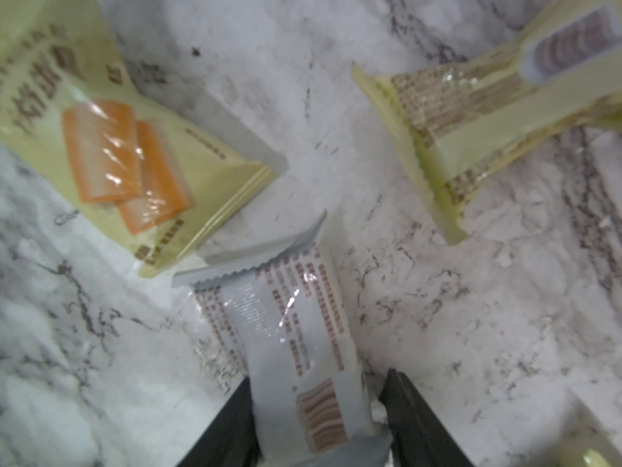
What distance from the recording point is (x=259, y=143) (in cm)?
8.6

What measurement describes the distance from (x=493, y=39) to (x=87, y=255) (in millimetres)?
147

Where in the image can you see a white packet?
(283, 323)

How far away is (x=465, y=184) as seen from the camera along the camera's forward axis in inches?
2.39

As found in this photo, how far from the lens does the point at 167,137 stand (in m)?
0.065

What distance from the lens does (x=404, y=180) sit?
83 millimetres

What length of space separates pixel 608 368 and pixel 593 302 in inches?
0.87

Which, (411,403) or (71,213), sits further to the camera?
(71,213)

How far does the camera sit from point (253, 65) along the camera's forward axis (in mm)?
84

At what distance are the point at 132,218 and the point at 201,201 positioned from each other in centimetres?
1.7

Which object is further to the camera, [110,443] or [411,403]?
[110,443]

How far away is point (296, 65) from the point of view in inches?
3.27

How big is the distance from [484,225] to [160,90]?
112 mm

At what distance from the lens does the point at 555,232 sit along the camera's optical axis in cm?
8.0

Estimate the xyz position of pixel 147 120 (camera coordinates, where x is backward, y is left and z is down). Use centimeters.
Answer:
(-6.3, 3.8, -2.5)

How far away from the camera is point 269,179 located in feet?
0.274

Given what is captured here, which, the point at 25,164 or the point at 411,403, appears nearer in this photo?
the point at 411,403

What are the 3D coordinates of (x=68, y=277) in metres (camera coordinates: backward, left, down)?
(-0.094, 0.085, 0.015)
